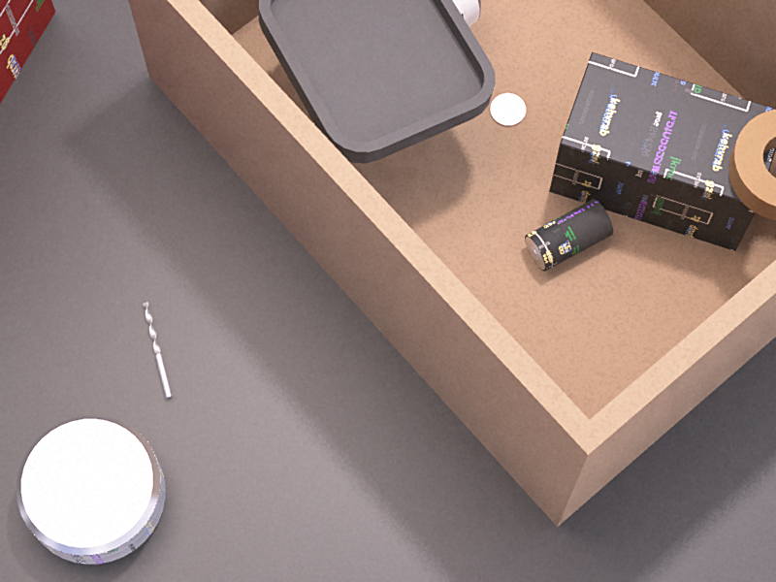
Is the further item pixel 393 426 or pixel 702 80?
pixel 702 80

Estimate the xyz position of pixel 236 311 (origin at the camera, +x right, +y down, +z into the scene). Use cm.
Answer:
(-9.6, 1.3, 110.3)

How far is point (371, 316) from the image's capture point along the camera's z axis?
1091 mm

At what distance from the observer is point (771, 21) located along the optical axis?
106.1cm

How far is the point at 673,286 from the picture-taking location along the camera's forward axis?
1107 millimetres

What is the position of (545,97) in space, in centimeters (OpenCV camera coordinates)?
(10.4, -12.7, 115.2)

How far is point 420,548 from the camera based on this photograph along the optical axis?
1.05 meters

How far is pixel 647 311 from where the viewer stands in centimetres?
110.1

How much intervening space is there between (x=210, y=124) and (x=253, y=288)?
0.11m

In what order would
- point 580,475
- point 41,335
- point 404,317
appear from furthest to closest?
1. point 41,335
2. point 404,317
3. point 580,475

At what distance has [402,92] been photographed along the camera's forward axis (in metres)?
1.06

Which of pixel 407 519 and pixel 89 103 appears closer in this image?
pixel 407 519

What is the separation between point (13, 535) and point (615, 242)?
0.42 meters

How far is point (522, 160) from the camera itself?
1137mm

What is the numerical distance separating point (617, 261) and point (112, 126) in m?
0.34

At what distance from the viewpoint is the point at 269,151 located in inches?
40.43

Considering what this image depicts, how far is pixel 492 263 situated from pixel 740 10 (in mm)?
220
